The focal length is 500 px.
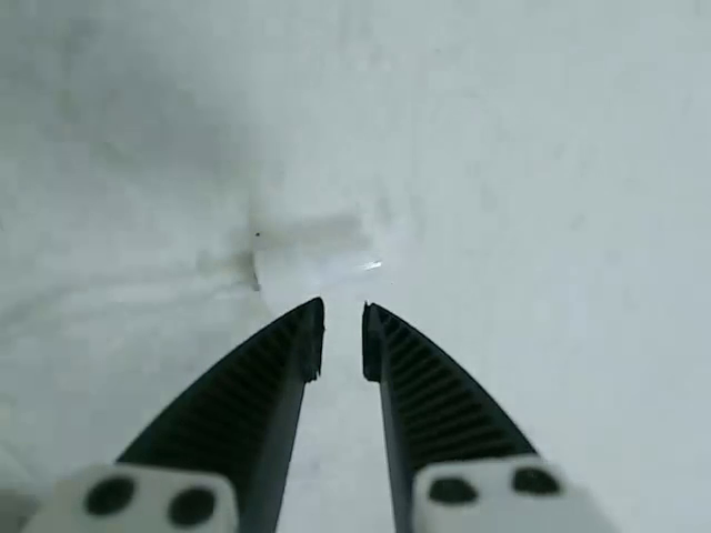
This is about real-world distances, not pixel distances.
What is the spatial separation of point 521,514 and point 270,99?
0.459 feet

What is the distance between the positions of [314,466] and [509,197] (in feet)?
0.43

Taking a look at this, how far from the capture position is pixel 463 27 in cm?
16.5

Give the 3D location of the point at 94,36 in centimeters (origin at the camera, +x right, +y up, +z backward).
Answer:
(-8.4, 7.2, -15.5)

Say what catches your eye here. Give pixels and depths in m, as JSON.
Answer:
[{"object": "table", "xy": [533, 132], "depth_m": 0.176}]

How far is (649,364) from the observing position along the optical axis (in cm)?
20.5

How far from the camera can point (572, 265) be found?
0.19 meters

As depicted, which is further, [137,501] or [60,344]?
[60,344]

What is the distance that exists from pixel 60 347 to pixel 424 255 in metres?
0.14

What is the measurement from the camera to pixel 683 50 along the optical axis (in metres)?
0.17

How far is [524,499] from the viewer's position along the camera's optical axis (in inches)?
2.92

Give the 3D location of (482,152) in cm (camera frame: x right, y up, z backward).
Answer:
(4.1, 4.0, -17.6)

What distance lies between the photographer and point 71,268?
0.577 feet

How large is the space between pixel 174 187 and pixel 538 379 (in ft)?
0.51

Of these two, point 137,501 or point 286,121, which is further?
point 286,121

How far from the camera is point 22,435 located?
0.638 ft

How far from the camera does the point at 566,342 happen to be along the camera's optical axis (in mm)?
199
